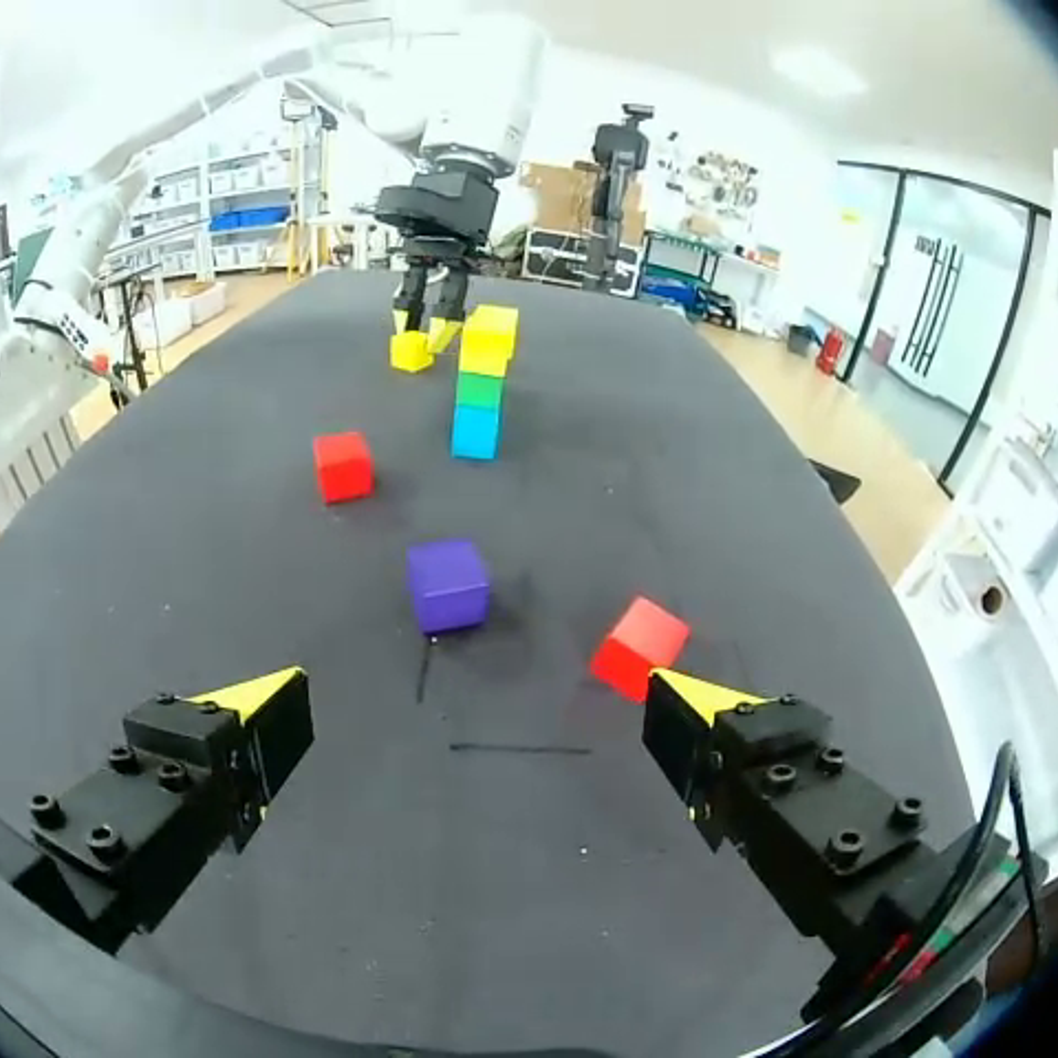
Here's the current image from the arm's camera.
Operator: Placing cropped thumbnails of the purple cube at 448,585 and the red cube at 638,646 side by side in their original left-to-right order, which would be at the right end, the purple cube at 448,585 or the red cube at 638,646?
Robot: The red cube
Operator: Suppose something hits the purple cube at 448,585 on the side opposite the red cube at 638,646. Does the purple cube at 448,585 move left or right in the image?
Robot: Right
